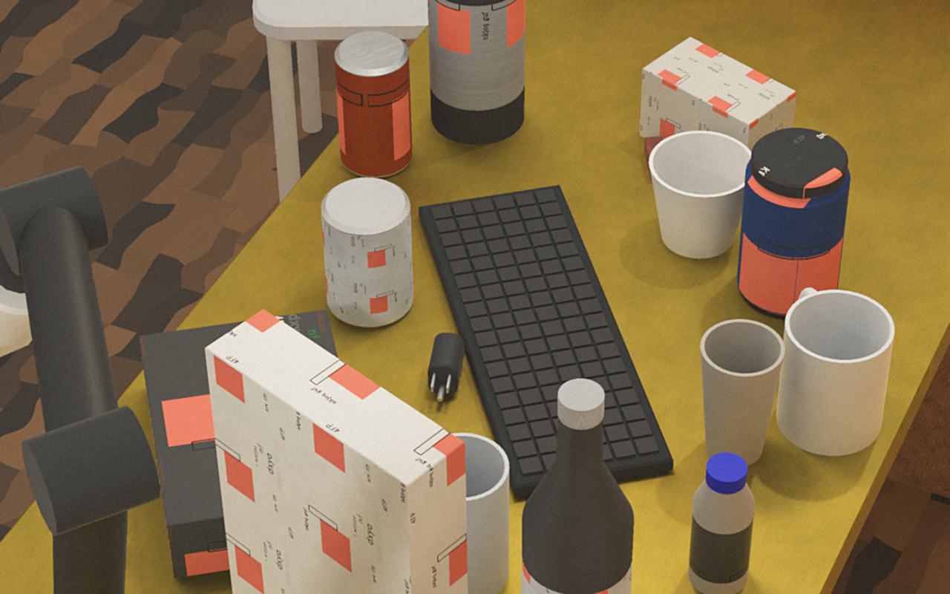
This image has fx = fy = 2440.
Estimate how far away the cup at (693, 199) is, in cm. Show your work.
Physical size ≈ 11.1 cm
Opposite edges: (684, 256), (704, 132)
Apparent size = sqrt((704 - 684)^2 + (256 - 132)^2) = 126 px
Depth = focal length * physical size / apparent size = 2440 * 11.1 / 126 = 215.0 cm
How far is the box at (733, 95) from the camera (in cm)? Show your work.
Physical size ≈ 14.1 cm
Opposite edges: (642, 84), (795, 103)
Apparent size = sqrt((795 - 642)^2 + (103 - 84)^2) = 154 px
Depth = focal length * physical size / apparent size = 2440 * 14.1 / 154 = 223.4 cm
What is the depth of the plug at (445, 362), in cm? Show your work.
Physical size ≈ 5.8 cm
Opposite edges: (438, 400), (451, 334)
Apparent size = sqrt((451 - 438)^2 + (400 - 334)^2) = 67 px
Depth = focal length * physical size / apparent size = 2440 * 5.8 / 67 = 211.2 cm
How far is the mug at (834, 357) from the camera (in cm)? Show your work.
Physical size ≈ 13.2 cm
Opposite edges: (822, 454), (844, 291)
Apparent size = sqrt((844 - 822)^2 + (454 - 291)^2) = 164 px
Depth = focal length * physical size / apparent size = 2440 * 13.2 / 164 = 196.4 cm
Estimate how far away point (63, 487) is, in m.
1.25
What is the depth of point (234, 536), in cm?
173.6
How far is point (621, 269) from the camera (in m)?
2.13
